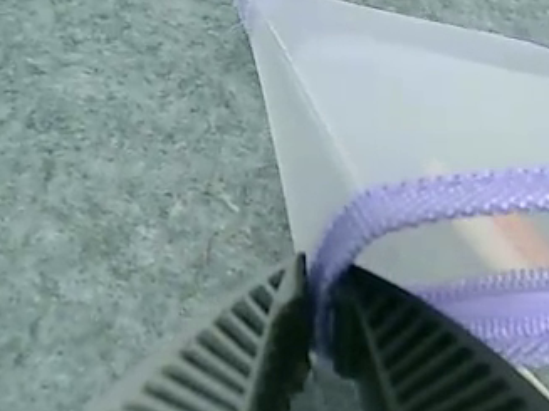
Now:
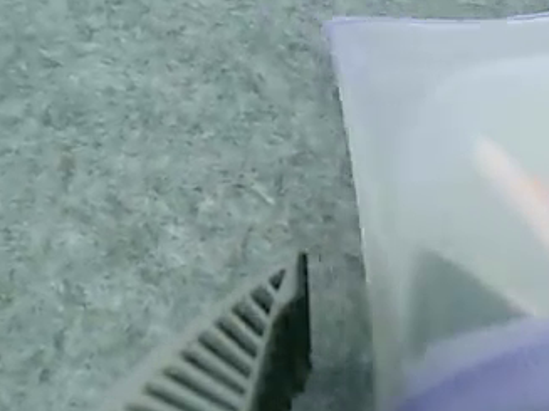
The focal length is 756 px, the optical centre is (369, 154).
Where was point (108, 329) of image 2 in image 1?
[79, 320]
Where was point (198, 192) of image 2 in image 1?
[169, 197]
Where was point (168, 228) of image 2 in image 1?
[140, 230]
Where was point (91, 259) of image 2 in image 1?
[67, 254]
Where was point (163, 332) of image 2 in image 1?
[130, 325]
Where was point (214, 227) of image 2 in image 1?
[181, 230]
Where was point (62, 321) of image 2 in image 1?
[37, 310]
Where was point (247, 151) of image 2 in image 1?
[216, 162]
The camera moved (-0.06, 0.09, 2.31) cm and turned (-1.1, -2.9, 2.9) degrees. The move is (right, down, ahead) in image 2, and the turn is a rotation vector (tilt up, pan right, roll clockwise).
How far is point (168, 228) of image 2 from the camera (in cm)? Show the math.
Same point in image 1: (140, 230)
Lens distortion: small
Without the rotation = (140, 230) rotated by (1.1, 2.9, -2.9) degrees = (185, 225)
Parallax in x = 185 - 168 = 17 px
Pixels from centre = 185 - 369 = -184 px
Depth = (focal length * move right - pixels from centre * move ahead) / parallax = (756 * (-0.06) - (-184) * 2.31) / 17 = (-45.36 - (-425.04)) / 17 = 379.68 / 17 = 22.3 cm
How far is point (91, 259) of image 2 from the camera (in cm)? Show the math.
Same point in image 1: (67, 254)
Lens distortion: small
Without the rotation = (67, 254) rotated by (1.1, 2.9, -2.9) degrees = (116, 251)
Parallax in x = 116 - 91 = 25 px
Pixels from centre = 116 - 369 = -253 px
Depth = (focal length * move right - pixels from centre * move ahead) / parallax = (756 * (-0.06) - (-253) * 2.31) / 25 = (-45.36 - (-584.43)) / 25 = 539.07 / 25 = 21.6 cm
